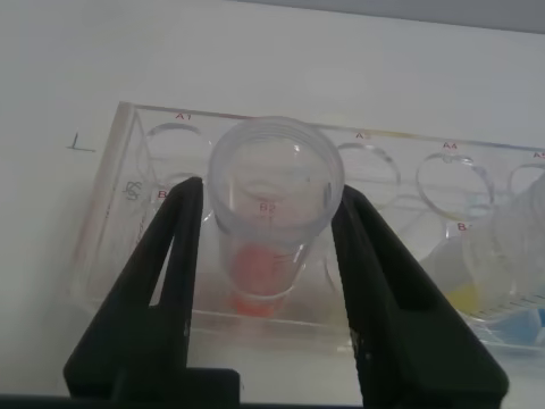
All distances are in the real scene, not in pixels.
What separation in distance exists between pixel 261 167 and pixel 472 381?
0.078 m

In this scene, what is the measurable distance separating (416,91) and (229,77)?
0.432ft

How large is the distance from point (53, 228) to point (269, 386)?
13.9 centimetres

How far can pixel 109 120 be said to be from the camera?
22.7cm

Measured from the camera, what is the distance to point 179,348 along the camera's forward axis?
0.256 ft

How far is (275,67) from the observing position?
0.877ft

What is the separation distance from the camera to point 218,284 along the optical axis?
185mm

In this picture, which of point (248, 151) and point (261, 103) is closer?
point (248, 151)

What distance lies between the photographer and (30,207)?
0.194 metres

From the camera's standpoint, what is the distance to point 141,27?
0.270 meters

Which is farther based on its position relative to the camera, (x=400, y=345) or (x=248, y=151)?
(x=248, y=151)

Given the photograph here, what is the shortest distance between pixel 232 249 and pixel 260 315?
62mm

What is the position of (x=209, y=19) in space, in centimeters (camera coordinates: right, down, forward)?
(-4.9, -14.3, 28.2)

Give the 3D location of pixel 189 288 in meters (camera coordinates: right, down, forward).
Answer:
(-0.022, 0.022, 0.095)

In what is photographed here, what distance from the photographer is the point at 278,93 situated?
0.256m

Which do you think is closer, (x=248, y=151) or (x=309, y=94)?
(x=248, y=151)

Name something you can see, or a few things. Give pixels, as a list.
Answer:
- clear rack [118, 216]

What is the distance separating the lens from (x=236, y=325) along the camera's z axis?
18.0cm
